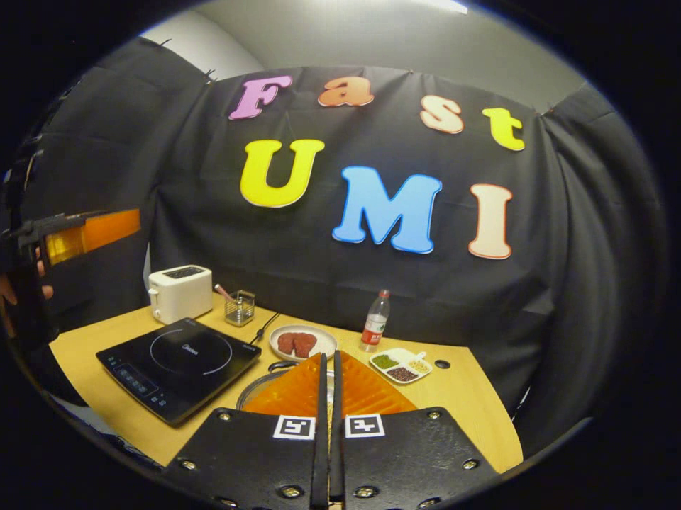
**I want the one farther from the camera, the black induction cooktop located at 180,361 or the loop handle located at 283,365.
a) the black induction cooktop
b) the loop handle**
b) the loop handle

**How far do you reckon the spot at pixel 338,228 is from the black induction cooktop located at 180,361?
a) 35.9 inches
b) 18.2 inches
c) 25.6 inches
d) 12.9 inches**
c) 25.6 inches

**How far is the bottle located at 374,321 from me, looking through this camera?
a) 25.0 inches
b) 12.7 inches**
a) 25.0 inches

**depth from camera for the wooden table located at 467,404
a) 24.3 inches
b) 14.7 inches**
b) 14.7 inches

**Can you tell how far the white toaster located at 180,291 is from the camera?
a) 20.8 inches
b) 43.2 inches**
a) 20.8 inches

**please estimate depth for the spot at pixel 338,228
a) 30.5 inches
b) 62.1 inches**
a) 30.5 inches

**How far off is the spot at pixel 468,148 from the wooden table located at 467,404?
a) 22.7 inches
b) 37.3 inches**
b) 37.3 inches

**Given the spot at pixel 468,148 and the spot at pixel 451,362, return the one farther from the camera.
a) the spot at pixel 468,148
b) the spot at pixel 451,362**
a) the spot at pixel 468,148

